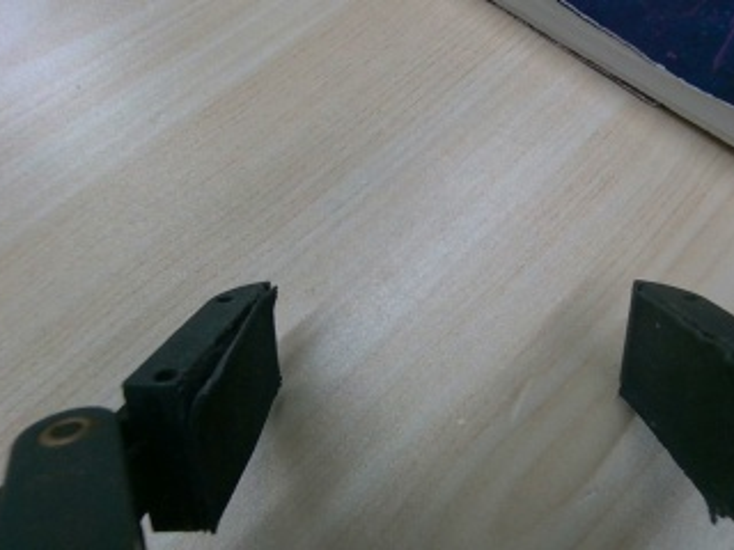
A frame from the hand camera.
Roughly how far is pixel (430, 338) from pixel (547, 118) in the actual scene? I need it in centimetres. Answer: 6.8
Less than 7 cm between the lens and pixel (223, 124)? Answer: no
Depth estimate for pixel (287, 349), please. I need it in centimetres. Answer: 11.2
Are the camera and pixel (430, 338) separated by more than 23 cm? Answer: no
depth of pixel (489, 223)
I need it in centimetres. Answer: 11.9
